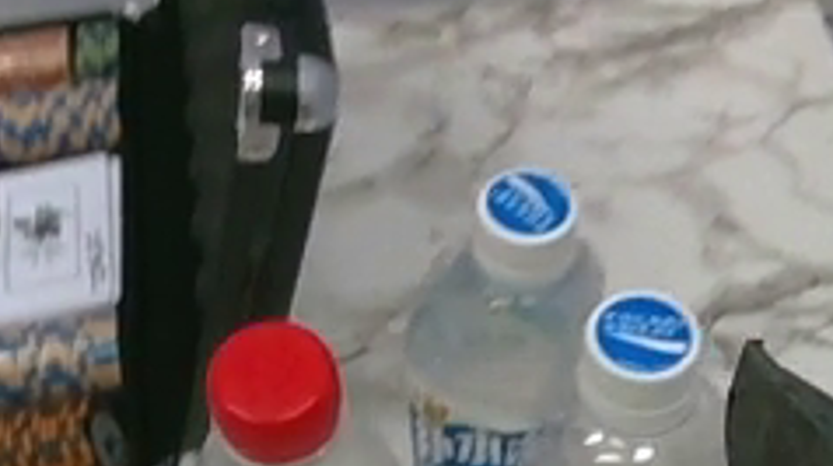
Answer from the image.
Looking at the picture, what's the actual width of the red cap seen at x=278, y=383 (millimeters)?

Close to 31mm.

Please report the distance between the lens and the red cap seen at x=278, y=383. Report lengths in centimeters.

The red cap seen at x=278, y=383 sits about 32.3cm away.

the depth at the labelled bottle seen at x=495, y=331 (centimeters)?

About 41.7cm from the camera.

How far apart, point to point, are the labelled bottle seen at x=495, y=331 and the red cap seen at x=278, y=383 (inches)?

approx 4.4in

